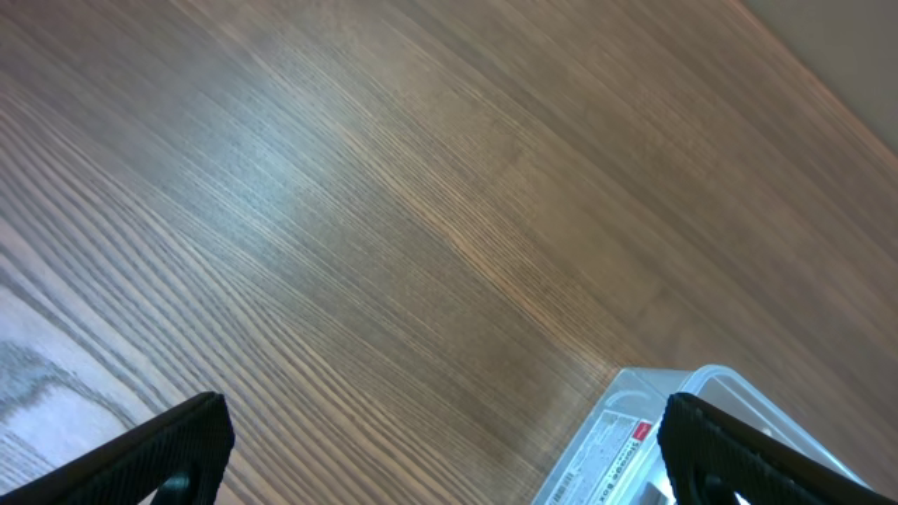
The container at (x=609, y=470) on the left side of the tool? Yes or no?
Answer:
No
Need the vertical delta between the gripper's pointing axis and the container in end-effector coordinates.
Answer:
Down by 164 mm
Depth of the container from the viewer?
Answer:
272 mm
